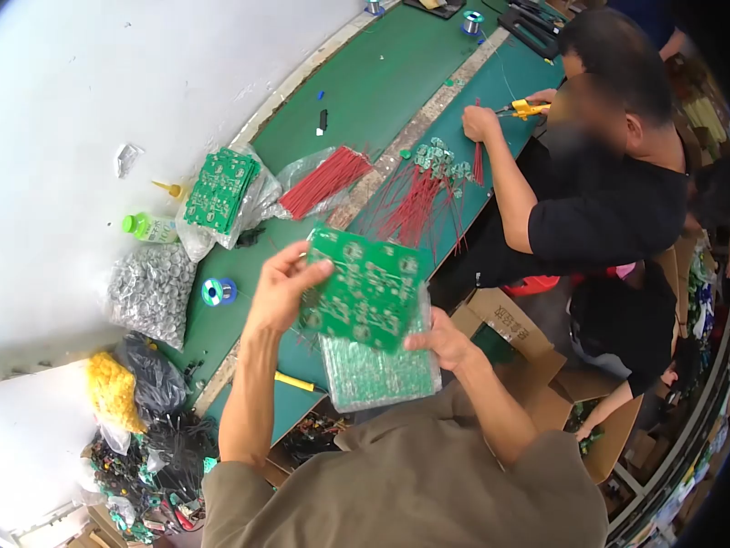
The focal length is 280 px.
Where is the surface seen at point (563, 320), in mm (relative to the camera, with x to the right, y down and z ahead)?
(1055, 231, 1189)

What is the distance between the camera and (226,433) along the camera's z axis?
304mm

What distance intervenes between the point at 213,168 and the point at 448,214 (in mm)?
524

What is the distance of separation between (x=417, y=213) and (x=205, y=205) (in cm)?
45.4

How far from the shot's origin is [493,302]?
107.5 cm

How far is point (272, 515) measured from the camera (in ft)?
0.65

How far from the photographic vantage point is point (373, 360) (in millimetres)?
385

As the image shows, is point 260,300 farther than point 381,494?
Yes

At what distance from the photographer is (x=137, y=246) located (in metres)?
0.53

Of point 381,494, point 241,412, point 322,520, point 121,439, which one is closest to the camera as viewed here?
point 322,520

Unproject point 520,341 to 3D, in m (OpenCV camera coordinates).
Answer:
(0.697, 0.290, 1.076)

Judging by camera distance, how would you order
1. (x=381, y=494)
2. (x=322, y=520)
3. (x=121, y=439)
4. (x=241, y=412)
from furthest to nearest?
(x=121, y=439), (x=241, y=412), (x=381, y=494), (x=322, y=520)

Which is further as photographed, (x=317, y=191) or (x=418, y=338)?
(x=317, y=191)

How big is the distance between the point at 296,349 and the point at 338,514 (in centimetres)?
43.5

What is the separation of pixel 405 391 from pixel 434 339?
0.09 meters

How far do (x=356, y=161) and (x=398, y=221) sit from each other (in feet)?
0.52

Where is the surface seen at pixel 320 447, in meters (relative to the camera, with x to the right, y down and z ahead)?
(-0.184, 0.789, 1.091)

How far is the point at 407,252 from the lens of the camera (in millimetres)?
330

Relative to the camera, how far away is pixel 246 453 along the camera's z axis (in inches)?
11.63

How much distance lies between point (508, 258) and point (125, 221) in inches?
35.89

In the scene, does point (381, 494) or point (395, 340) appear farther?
point (395, 340)

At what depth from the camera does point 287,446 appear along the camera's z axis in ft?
3.56

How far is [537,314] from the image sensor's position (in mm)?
1259
